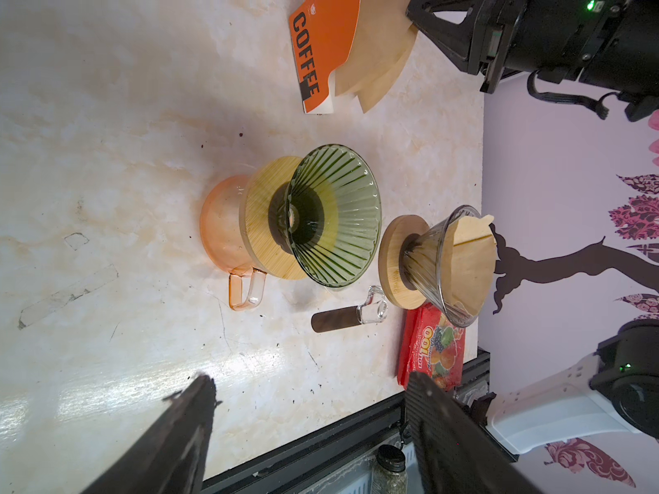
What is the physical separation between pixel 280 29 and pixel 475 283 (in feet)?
1.18

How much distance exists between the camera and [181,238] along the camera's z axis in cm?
26.4

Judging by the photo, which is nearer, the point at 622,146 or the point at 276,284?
the point at 276,284

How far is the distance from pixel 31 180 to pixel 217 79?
0.606ft

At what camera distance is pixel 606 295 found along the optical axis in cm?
64.1

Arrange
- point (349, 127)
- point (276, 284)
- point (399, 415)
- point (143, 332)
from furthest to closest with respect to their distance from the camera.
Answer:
point (399, 415) > point (349, 127) > point (276, 284) > point (143, 332)

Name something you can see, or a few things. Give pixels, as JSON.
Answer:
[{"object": "clear dripper", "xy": [461, 264]}]

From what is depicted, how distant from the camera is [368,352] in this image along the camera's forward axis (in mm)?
462

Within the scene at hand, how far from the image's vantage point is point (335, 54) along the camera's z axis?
0.30m

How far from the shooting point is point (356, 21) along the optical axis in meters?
0.27

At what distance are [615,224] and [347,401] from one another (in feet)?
2.19

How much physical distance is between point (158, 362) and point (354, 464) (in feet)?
1.11

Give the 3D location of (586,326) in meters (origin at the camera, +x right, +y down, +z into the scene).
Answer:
(0.565, 0.164, 0.663)

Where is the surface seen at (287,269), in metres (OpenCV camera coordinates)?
(-0.036, 0.017, 0.232)

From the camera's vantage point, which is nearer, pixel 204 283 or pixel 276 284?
pixel 204 283

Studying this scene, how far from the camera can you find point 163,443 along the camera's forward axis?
0.208 ft

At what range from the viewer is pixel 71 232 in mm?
207

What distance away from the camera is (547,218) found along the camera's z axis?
2.344 feet
